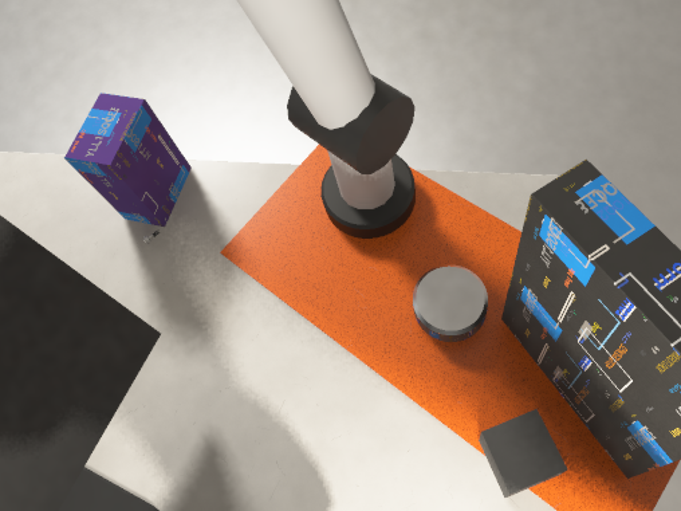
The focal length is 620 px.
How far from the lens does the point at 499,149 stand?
152.1 cm

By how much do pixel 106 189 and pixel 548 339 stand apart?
55.2cm

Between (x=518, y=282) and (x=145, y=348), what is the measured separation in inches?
15.61

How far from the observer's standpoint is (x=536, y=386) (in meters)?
0.685

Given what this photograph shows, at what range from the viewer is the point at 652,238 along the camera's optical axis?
42.8 centimetres

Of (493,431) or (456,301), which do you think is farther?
(456,301)

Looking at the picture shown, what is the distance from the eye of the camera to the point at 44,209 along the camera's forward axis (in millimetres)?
891

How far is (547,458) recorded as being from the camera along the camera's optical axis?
0.601m

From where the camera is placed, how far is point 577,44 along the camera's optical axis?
1616mm

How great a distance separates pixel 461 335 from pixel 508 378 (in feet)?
0.226

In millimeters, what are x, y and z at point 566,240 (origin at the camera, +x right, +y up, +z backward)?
(165, 11, -448)

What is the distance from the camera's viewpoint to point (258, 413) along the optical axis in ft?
2.376

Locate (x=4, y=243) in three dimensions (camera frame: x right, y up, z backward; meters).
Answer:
(-0.245, 0.009, -0.453)

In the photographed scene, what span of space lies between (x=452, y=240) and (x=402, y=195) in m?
0.084

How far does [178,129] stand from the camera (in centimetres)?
170.4
